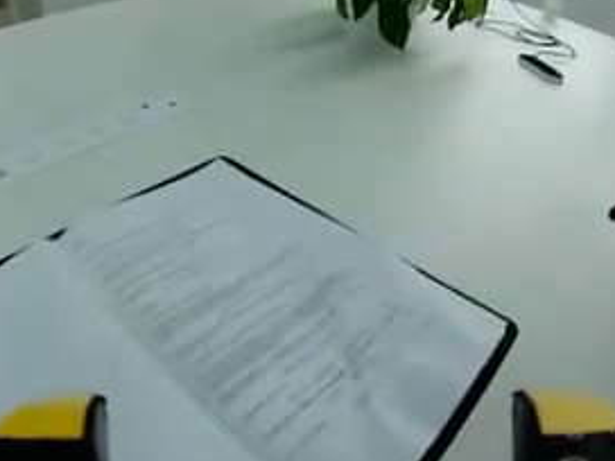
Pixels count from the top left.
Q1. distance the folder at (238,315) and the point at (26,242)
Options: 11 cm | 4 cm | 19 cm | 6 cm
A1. 19 cm

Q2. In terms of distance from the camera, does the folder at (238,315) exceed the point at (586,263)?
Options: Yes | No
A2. No

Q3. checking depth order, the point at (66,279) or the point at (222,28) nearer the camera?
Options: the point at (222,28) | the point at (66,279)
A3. the point at (66,279)

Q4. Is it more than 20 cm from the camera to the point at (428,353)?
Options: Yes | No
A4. Yes

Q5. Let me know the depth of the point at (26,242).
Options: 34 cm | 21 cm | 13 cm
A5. 34 cm

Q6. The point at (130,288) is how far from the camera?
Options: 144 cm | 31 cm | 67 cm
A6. 31 cm

